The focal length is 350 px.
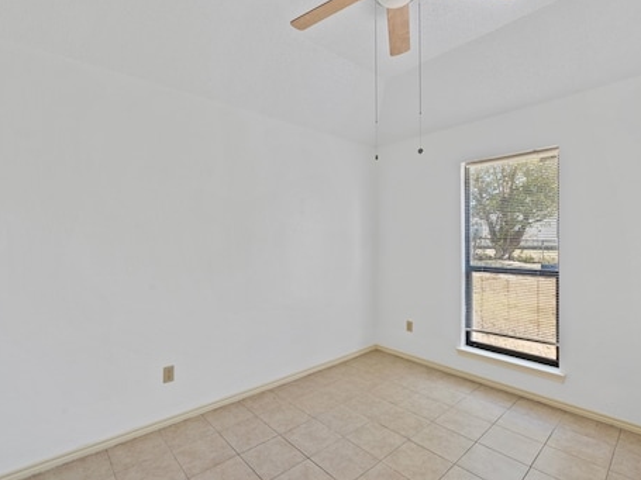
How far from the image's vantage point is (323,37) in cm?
235

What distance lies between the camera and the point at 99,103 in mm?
2102

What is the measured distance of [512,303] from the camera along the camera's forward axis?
3.03m

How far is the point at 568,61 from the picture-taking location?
2346mm

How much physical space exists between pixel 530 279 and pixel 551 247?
0.32 metres

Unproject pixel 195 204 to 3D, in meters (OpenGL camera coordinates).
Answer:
(-0.93, 0.26, -2.52)

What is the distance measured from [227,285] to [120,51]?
1700mm

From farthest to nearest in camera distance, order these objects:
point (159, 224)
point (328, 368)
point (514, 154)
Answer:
1. point (328, 368)
2. point (514, 154)
3. point (159, 224)

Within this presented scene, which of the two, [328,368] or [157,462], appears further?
[328,368]

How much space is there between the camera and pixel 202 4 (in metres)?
1.92

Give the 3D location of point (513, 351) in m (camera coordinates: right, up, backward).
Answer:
(1.65, -0.95, -3.00)

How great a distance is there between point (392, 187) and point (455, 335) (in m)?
1.64

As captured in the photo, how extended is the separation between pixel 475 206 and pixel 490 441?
1920 millimetres

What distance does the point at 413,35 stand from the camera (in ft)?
7.62

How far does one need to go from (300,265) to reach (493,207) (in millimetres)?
1813

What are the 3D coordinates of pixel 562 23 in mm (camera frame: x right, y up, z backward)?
(1460, 1311, -2125)

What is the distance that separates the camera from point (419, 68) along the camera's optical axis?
109 inches

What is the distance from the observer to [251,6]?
1.97m

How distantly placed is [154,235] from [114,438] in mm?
1302

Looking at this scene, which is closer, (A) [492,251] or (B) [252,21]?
(B) [252,21]

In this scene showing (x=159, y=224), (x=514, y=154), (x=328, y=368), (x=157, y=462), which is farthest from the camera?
(x=328, y=368)

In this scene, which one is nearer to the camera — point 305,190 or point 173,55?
point 173,55

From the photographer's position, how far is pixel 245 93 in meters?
2.66
